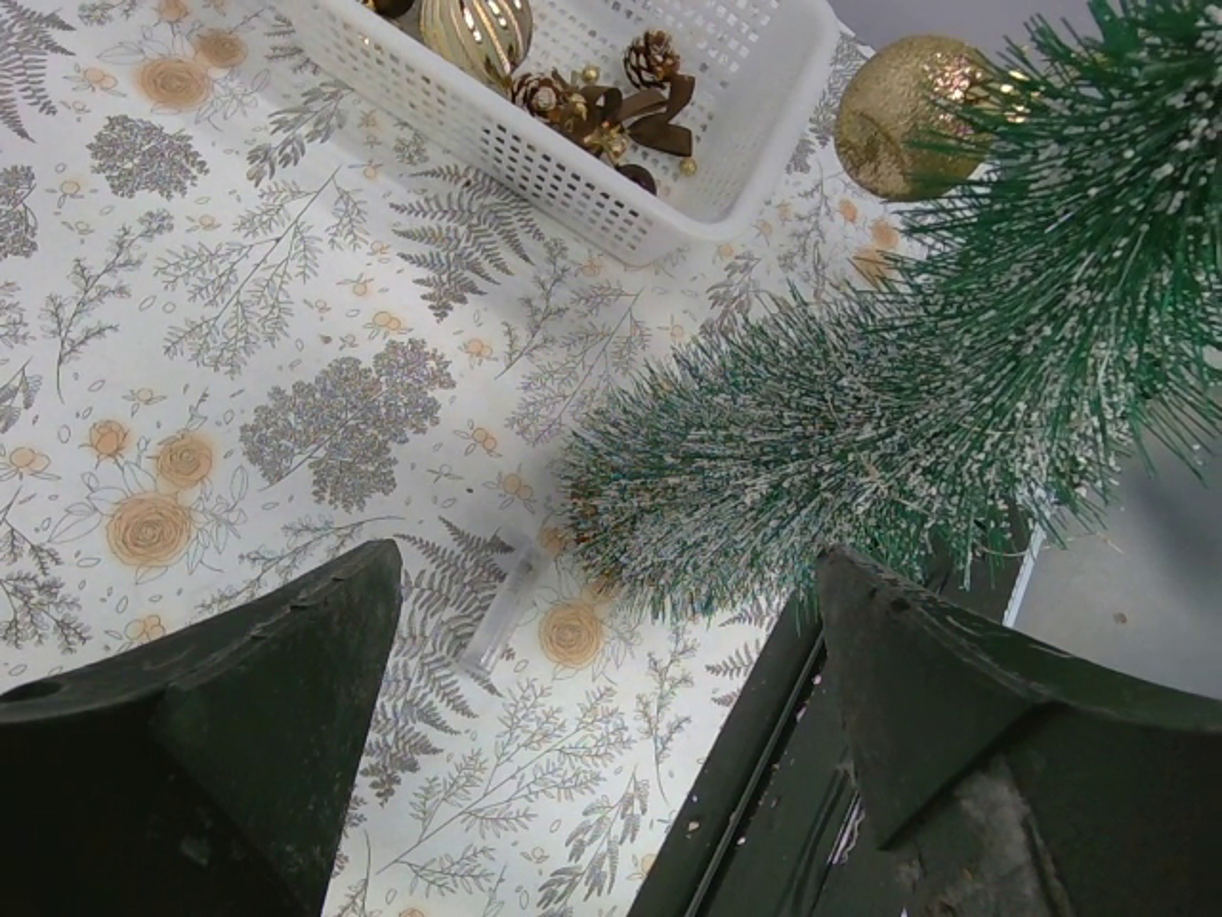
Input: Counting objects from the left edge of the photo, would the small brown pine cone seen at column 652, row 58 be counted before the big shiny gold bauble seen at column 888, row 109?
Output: Yes
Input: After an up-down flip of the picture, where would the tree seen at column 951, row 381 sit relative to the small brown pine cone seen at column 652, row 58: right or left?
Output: Right
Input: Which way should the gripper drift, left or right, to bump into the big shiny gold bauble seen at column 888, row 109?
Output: Right
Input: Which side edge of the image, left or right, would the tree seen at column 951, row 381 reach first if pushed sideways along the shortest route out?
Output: Right
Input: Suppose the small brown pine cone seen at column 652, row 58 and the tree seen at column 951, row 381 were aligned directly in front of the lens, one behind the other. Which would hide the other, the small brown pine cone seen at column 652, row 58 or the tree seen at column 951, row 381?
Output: The tree
